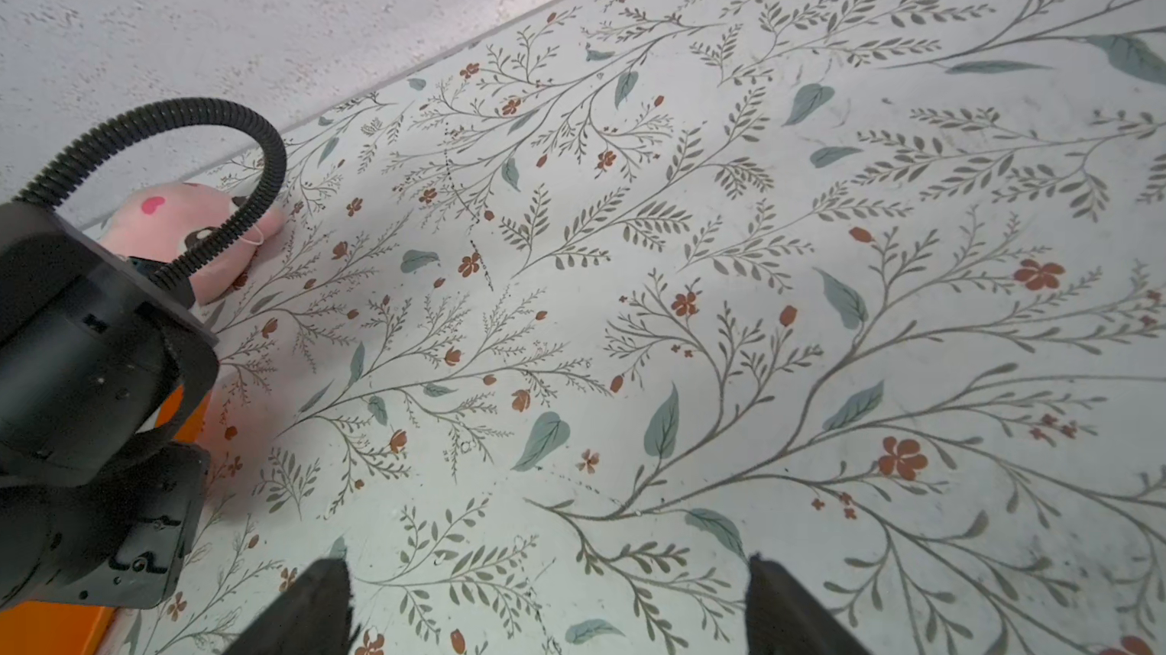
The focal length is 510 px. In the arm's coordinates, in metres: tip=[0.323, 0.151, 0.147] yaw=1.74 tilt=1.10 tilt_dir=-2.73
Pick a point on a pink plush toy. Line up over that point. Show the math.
Pink plush toy: pixel (167, 217)
Spot straight below the gripper: (695, 624)
Gap right in the image ≈ -0.321 m
Gap up in the image ≈ 0.243 m
Image right, in the arm's axes = (cos(yaw), sin(yaw)) = (cos(1.74), sin(1.74)) = (-0.168, 0.986)
Image up, in the arm's axes = (-sin(yaw), cos(yaw)) = (-0.986, -0.168)
Move = gap right × image right + gap up × image up = -0.321 × (-0.168, 0.986) + 0.243 × (-0.986, -0.168) = (-0.186, -0.357) m
Goal = tip + move = (0.323, 0.151) + (-0.186, -0.357) = (0.137, -0.206) m
Length of the move = √((-0.186)² + (-0.357)²) = 0.403 m
Already lined up (within 0.02 m)? 0.403 ≥ 0.02, so no
